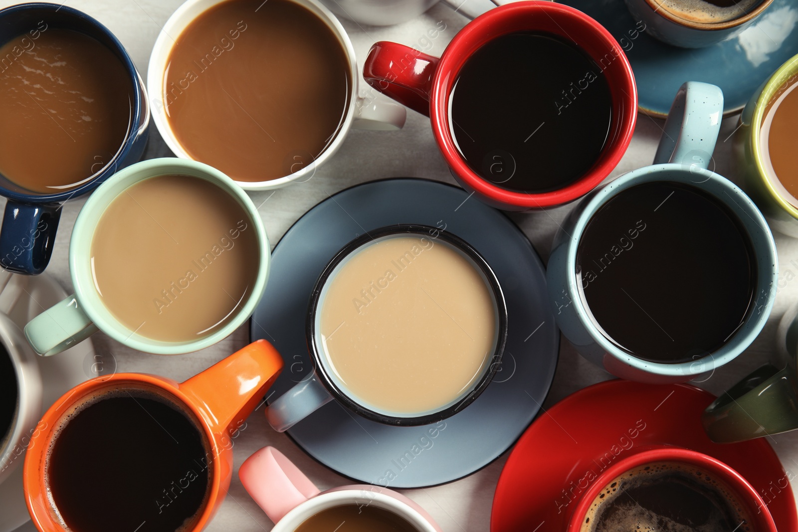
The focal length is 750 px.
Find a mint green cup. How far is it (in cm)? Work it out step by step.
Pixel: (87, 296)
Opposite edges: (34, 347), (240, 189)
Apparent span = sqrt((240 - 34)**2 + (347 - 189)**2) = 260 px
Actual span ~ 11.1 cm
Depth = focal length * actual span / apparent span = 750 * 11.1 / 260 = 32.0 cm
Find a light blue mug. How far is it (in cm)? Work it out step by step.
Pixel: (669, 167)
Opposite edges: (618, 376), (719, 88)
Apparent span = sqrt((719 - 618)**2 + (376 - 88)**2) = 305 px
Actual span ~ 12.4 cm
Depth = focal length * actual span / apparent span = 750 * 12.4 / 305 = 30.5 cm
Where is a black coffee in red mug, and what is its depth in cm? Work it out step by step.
Pixel: (530, 111)
Opposite edges: (453, 91), (607, 132)
Apparent span = sqrt((607 - 453)**2 + (132 - 91)**2) = 159 px
Actual span ~ 7.2 cm
Depth = focal length * actual span / apparent span = 750 * 7.2 / 159 = 34.0 cm
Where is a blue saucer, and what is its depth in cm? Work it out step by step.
Pixel: (459, 430)
Opposite edges: (356, 186), (464, 475)
Apparent span = sqrt((464 - 356)**2 + (475 - 186)**2) = 309 px
Actual span ~ 14.8 cm
Depth = focal length * actual span / apparent span = 750 * 14.8 / 309 = 35.9 cm
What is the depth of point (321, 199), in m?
0.372
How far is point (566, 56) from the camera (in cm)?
33.1
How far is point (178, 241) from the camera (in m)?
0.337
